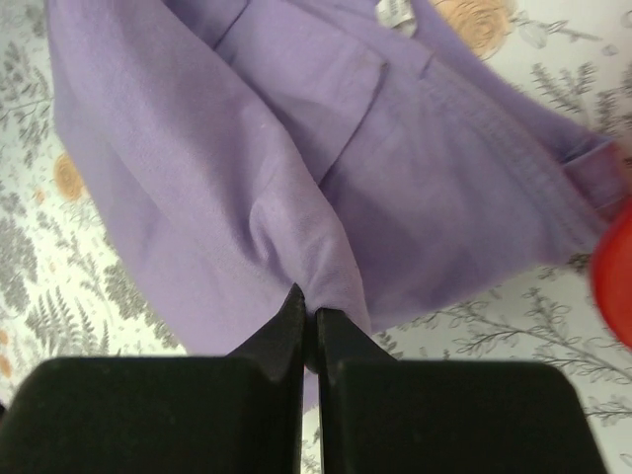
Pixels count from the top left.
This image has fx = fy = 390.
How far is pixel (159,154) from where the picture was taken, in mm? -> In camera coordinates, pixel (159,154) has a depth of 162 mm.
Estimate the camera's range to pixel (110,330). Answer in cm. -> Looking through the camera, pixel (110,330) is about 33.4 cm away.
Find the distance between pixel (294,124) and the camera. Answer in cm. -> Pixel (294,124) is at a depth of 19.5 cm.
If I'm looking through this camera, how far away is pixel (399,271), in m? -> Looking through the camera, pixel (399,271) is about 0.182 m away.
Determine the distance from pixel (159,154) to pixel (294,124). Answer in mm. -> As the crow flies, pixel (159,154) to pixel (294,124) is 68 mm.
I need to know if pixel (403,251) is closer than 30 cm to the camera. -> yep
